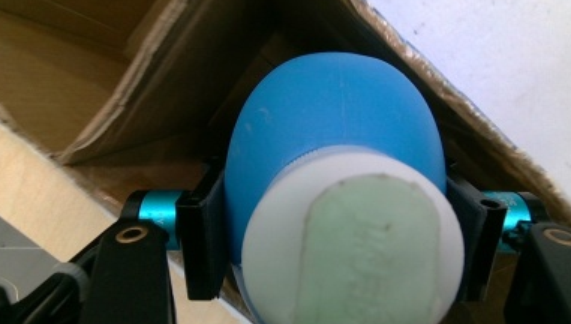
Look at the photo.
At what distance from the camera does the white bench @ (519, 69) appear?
~23.9 cm
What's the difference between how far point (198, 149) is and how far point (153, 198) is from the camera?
~12.4 cm
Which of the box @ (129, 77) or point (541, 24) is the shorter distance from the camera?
The box @ (129, 77)
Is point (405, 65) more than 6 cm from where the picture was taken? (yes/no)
Yes
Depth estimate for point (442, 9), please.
~23.7 cm
